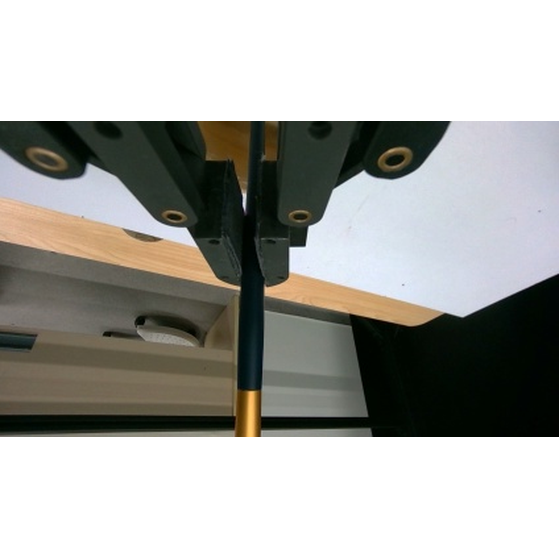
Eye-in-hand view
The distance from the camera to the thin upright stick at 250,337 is 0.090 m.
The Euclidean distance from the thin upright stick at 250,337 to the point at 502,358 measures 1.196 m.
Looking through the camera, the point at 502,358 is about 0.972 m away.
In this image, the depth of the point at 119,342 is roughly 1.216 m.
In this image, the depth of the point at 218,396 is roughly 1.282 m.
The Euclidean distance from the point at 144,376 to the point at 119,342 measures 0.184 m.
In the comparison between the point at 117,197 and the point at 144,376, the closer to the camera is the point at 117,197.
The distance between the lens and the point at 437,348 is 1.183 m.
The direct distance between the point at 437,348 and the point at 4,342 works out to 1.656 m.
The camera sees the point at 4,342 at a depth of 1.026 m.
